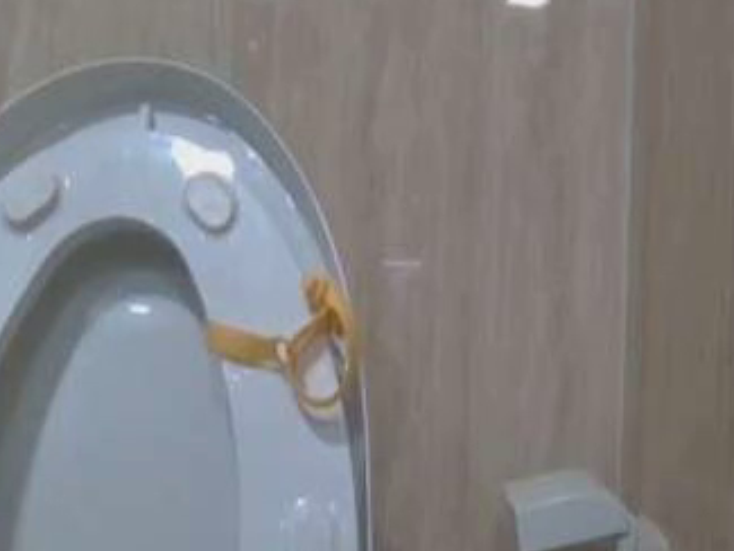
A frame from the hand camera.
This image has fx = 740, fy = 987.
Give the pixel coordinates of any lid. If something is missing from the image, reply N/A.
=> (107, 466)
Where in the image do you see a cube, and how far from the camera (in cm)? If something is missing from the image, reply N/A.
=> N/A
